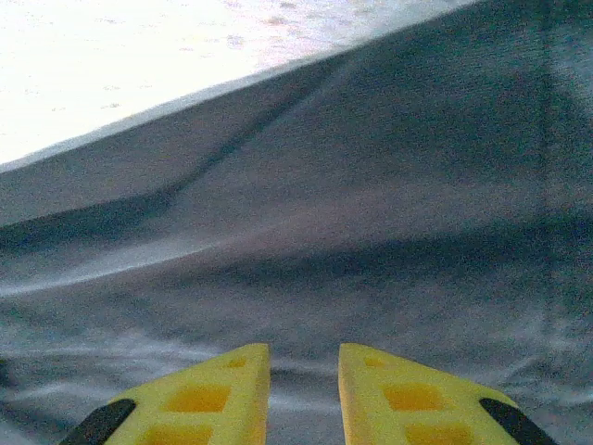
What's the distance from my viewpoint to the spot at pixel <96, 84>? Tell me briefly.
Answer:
The z-distance from the camera to the spot at pixel <96, 84> is 17.7 centimeters.
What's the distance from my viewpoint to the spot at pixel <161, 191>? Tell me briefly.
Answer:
The z-distance from the camera to the spot at pixel <161, 191> is 18.0 centimeters.
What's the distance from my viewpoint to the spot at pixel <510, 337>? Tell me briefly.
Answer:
The z-distance from the camera to the spot at pixel <510, 337> is 14.2 centimeters.
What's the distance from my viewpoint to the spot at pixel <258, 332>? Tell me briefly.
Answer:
The z-distance from the camera to the spot at pixel <258, 332> is 18.3 centimeters.
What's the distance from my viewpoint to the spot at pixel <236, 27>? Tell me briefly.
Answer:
The z-distance from the camera to the spot at pixel <236, 27> is 14.6 centimeters.
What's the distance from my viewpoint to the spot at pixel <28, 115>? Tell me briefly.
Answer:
The z-distance from the camera to the spot at pixel <28, 115> is 19.7 centimeters.
